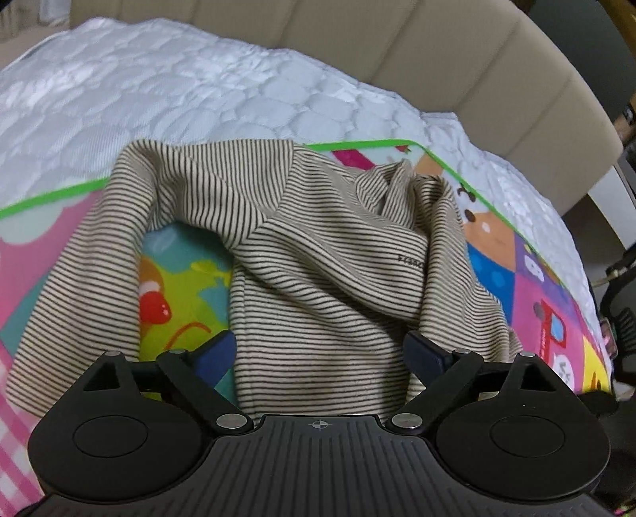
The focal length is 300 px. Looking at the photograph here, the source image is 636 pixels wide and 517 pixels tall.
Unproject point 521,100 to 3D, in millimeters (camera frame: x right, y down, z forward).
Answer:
(427, -346, 444)

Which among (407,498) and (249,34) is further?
(249,34)

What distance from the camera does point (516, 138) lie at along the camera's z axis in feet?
1.70

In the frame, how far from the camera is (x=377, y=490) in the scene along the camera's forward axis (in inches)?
1.61

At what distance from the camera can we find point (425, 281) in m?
0.20

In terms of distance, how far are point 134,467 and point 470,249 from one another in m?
0.38

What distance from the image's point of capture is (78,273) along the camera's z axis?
0.14m

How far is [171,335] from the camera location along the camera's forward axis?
170mm

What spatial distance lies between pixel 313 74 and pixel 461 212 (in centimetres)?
32.7

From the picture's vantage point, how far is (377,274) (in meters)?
0.20

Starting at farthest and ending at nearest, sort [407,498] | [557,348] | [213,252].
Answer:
[557,348] → [213,252] → [407,498]

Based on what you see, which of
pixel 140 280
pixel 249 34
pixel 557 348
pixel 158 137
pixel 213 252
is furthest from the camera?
pixel 249 34

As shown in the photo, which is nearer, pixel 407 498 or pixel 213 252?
pixel 407 498

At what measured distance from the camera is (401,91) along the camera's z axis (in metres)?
0.49

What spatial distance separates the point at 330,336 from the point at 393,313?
4.6 centimetres

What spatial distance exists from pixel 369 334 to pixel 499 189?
1.501 ft

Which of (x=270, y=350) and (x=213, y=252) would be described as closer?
(x=270, y=350)

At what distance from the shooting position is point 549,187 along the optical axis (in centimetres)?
59.7

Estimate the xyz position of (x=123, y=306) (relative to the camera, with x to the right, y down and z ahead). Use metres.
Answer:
(-0.114, 0.025, 0.145)

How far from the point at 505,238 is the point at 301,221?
1.114 ft

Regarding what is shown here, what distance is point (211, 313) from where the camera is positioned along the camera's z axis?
0.619 feet

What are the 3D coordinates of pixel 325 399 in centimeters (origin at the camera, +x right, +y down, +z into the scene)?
(0.4, 8.5, 17.3)

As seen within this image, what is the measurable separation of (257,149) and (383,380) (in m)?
0.20
